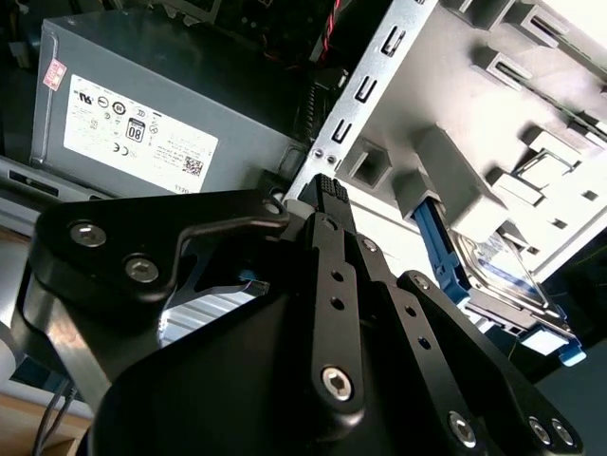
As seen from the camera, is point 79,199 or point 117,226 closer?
point 117,226

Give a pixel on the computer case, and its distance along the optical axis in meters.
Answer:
[366, 101], 0.171 meters

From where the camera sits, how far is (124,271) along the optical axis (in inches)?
2.75

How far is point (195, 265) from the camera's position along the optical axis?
0.314 feet

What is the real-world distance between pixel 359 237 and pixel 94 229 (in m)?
0.086

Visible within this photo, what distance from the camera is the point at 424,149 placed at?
1.120 ft

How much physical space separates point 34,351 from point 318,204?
98mm

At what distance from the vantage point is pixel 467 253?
287 mm

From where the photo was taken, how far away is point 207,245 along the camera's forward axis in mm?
97

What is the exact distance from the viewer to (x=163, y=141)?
202mm

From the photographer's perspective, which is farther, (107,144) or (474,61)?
(474,61)

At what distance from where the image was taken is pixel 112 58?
7.08 inches

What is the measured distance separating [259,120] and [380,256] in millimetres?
108

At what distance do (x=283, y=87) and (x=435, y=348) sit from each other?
0.735ft

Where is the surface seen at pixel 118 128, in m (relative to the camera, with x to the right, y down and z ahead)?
(-0.098, -0.052, 0.199)

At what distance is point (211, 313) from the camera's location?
49.0 cm

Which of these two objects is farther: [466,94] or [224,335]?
[466,94]

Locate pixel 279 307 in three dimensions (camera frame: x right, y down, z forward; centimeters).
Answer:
(-0.5, 1.9, 8.7)
